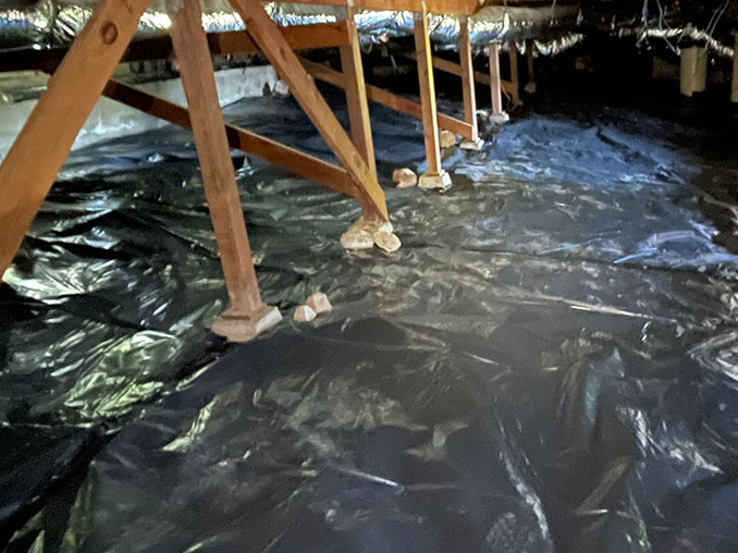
Camera-wise, the concrete footing at (246,323) or the spot at pixel (591,467), which is closer?
Answer: The spot at pixel (591,467).
Is the spot at pixel (23,451) set back farther from the camera than the diagonal wooden brace at (290,68)? True or false?
Answer: False.
Tell me the distance between the camera and the vertical support post at (218,177). Give it in metres. No need to be exact.
Answer: Roughly 2.1 m.
What's the spatial distance between the vertical support post at (218,177) and the concrete footing at (246,323) in metres? No need to be exact.
Answer: Roughly 0.4 m.
distance from camera to the spot at pixel (198,536) in metres? No need to be exact.
Answer: Roughly 1.6 m.
Depth of the spot at pixel (49,130) from the viewer in metres? No need to be exact.
Answer: Roughly 1.6 m.
